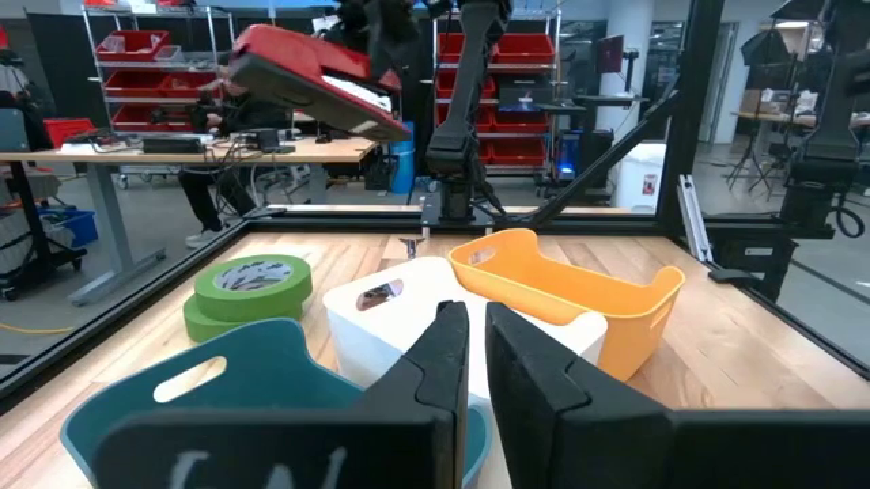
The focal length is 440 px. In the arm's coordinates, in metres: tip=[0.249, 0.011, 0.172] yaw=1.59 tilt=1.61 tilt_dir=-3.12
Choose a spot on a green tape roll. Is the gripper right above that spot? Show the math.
Green tape roll: pixel (249, 287)
Where the gripper would land: below the image
Offset right in the image ≈ -0.207 m
Offset up in the image ≈ 0.321 m
Image right, in the arm's axes = (cos(yaw), sin(yaw)) = (cos(1.59), sin(1.59)) = (-0.019, 1.000)
Image up, in the arm's axes = (-sin(yaw), cos(yaw)) = (-1.000, -0.019)
Move = offset right * image right + offset up * image up = -0.207 * (-0.019, 1.000) + 0.321 * (-1.000, -0.019) = (-0.317, -0.213) m
New position = tip + move = (0.249, 0.011) + (-0.317, -0.213) = (-0.068, -0.202) m
Distance to move = sqrt((-0.317)^2 + (-0.213)^2) = 0.382 m
Lined up (within 0.02 m)? 0.382 >= 0.02, so no
